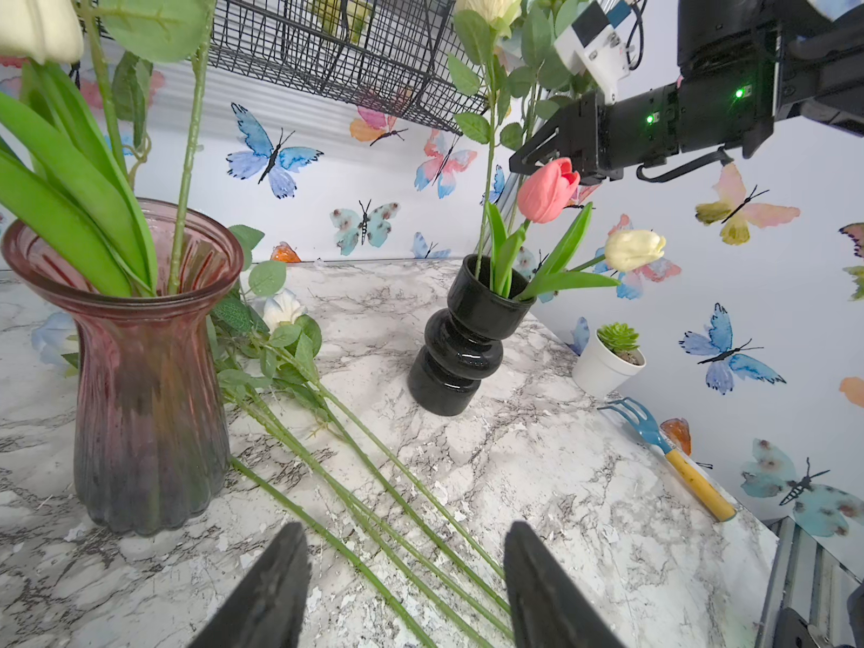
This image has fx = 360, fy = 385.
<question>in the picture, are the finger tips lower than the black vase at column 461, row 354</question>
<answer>Yes.</answer>
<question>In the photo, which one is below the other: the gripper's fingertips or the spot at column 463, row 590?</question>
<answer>In the photo, the spot at column 463, row 590 is below the gripper's fingertips.</answer>
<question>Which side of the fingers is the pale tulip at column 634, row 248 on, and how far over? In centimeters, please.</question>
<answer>The off-center distance of the pale tulip at column 634, row 248 from the gripper centerline is 19.5 centimeters to the right.</answer>
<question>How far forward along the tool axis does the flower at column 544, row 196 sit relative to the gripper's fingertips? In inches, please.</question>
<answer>In the gripper's forward direction, the gap from the tips to the flower at column 544, row 196 measures 8.4 inches.</answer>
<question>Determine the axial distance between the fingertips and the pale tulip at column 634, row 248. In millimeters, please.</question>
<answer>For the fingertips to be even with the pale tulip at column 634, row 248, the arm must advance 235 millimeters.</answer>
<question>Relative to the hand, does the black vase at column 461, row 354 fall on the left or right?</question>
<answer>To line up with the black vase at column 461, row 354, the gripper must shift right.</answer>
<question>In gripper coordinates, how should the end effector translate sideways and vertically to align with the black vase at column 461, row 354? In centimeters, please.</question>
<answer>To line the gripper up with the black vase at column 461, row 354 in its own frame, it should move 7.3 centimeters to the right and 12.8 centimeters down.</answer>
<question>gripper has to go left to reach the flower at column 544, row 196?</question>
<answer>no</answer>
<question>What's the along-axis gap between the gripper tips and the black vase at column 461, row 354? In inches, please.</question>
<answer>Along the tool axis, the black vase at column 461, row 354 sits beyond the tool tip by 12.0 inches.</answer>
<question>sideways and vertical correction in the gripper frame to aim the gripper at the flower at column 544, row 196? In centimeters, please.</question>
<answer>The sideways and vertical offset from the gripper's axis to the flower at column 544, row 196 is 10.4 centimeters to the right and 5.0 centimeters up.</answer>
